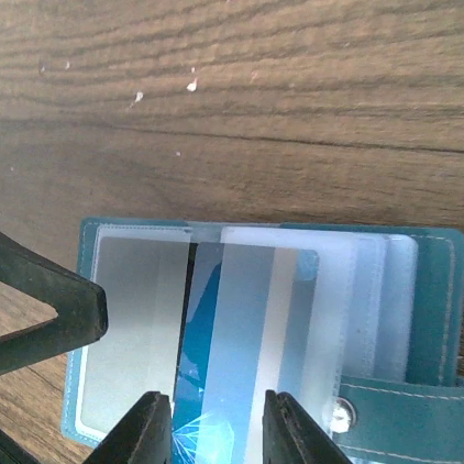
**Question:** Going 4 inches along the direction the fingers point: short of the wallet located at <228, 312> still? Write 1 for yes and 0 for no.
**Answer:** 0

